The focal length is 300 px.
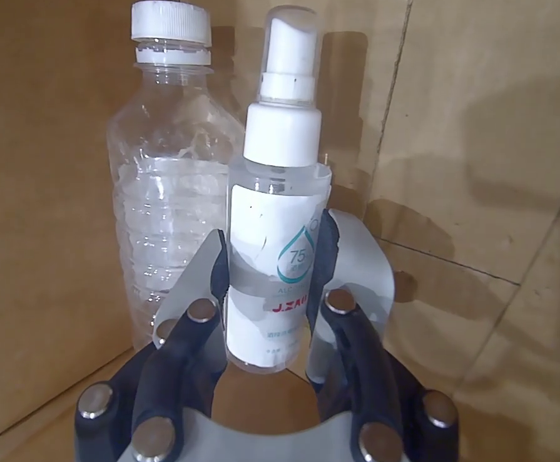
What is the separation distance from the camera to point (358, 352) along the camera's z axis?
72 mm

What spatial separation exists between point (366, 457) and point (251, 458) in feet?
0.073

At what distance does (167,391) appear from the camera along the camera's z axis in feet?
0.219

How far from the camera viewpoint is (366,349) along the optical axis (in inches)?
2.86

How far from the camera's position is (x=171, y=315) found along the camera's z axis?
89 mm

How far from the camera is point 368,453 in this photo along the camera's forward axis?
0.177 ft

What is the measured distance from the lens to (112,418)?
0.064 meters

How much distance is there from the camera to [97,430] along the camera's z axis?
62mm

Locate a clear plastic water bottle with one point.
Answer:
(161, 180)

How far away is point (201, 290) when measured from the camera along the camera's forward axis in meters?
0.099

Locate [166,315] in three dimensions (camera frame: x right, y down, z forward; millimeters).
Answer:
(-35, 26, 89)

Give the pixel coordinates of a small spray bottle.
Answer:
[276, 243]

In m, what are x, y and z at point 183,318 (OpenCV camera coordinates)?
(-0.029, 0.026, 0.086)
